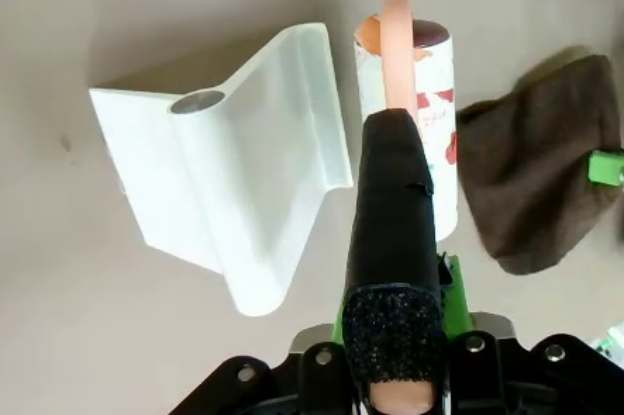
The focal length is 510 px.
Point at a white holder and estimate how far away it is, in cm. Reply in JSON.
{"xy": [228, 168], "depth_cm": 20.1}
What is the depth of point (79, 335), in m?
0.298
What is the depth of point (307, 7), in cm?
28.0
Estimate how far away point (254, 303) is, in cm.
23.2
